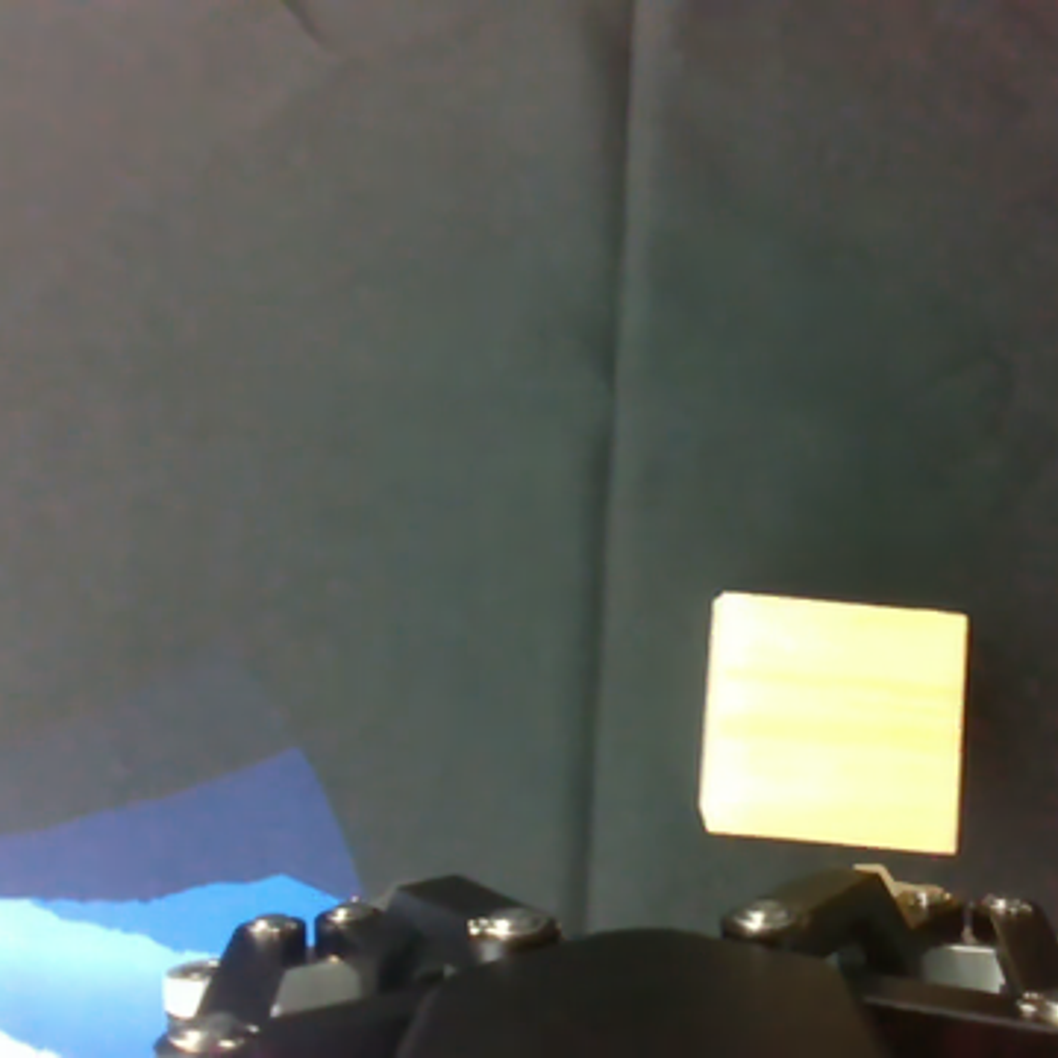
[request] What's the camera's distance to the small block at column 836, row 674?
[reply] about 0.329 m
[request] How wide does the small block at column 836, row 674 measure?
[reply] about 0.063 m
